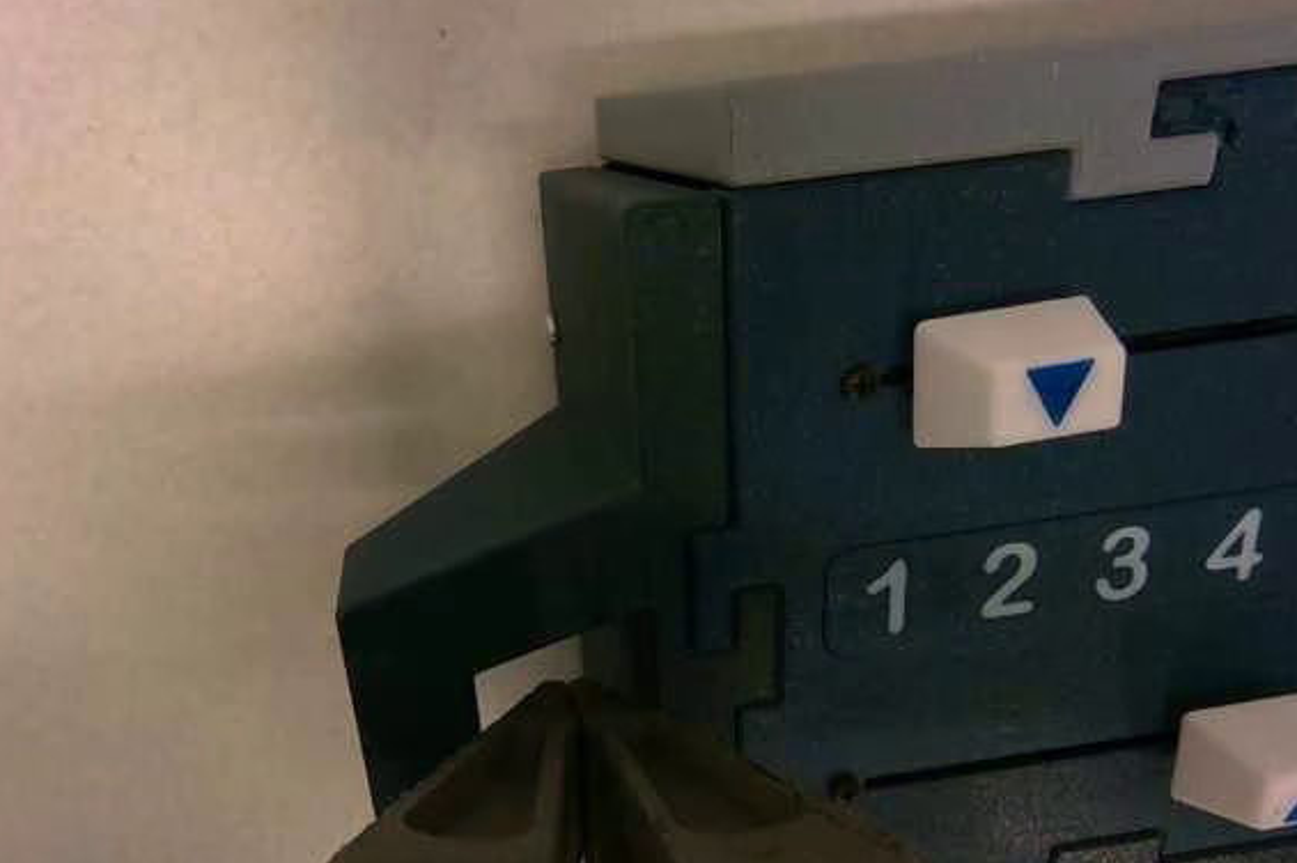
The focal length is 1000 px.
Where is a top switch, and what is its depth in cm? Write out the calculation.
Position in the image: (1020, 366)
Edge pixels: (1006, 309), (1027, 441)
Apparent size = sqrt((1027 - 1006)**2 + (441 - 309)**2) = 134 px
Physical size ~ 1.3 cm
Distance = focal length * physical size / apparent size = 1000 * 1.3 / 134 = 9.7 cm
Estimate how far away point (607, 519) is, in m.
0.103
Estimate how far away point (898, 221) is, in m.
0.092
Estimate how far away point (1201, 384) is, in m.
0.103
